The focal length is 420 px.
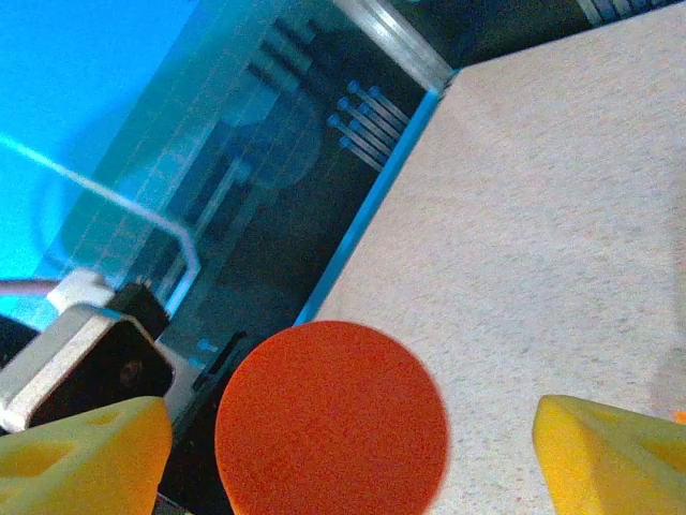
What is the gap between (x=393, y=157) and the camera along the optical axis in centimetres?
82.3

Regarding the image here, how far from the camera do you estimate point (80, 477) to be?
0.209 feet

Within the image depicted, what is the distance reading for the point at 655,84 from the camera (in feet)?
1.371

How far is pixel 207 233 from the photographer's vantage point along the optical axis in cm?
71.2

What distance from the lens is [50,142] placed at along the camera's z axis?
593 mm

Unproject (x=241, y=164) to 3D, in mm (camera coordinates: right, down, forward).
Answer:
(-175, -166, 715)

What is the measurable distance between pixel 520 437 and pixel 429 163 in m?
0.452

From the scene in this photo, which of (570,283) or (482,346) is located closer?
(570,283)

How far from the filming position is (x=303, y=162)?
0.762 meters

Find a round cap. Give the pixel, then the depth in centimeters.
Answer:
(330, 418), 9.0 centimeters

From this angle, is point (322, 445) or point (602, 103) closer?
point (322, 445)

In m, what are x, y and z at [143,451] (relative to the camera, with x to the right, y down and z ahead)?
(-0.040, 0.037, 0.082)

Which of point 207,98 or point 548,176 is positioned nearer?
point 548,176

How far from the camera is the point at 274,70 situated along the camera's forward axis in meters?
0.708

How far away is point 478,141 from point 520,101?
0.243 ft

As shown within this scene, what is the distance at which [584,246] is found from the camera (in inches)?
15.49

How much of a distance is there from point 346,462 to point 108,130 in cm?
68.5

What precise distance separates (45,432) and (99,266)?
0.665 metres
